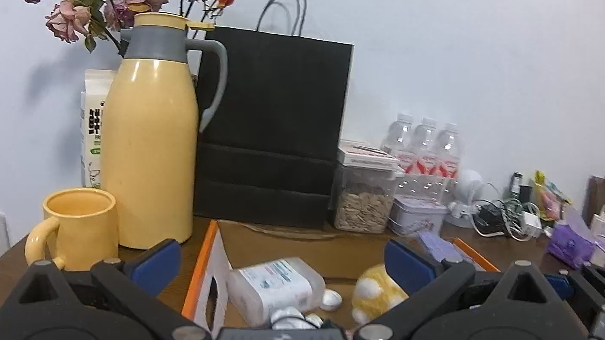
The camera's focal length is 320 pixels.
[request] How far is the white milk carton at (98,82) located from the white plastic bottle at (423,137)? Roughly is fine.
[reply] 64 cm
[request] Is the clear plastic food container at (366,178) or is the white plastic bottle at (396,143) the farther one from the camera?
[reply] the white plastic bottle
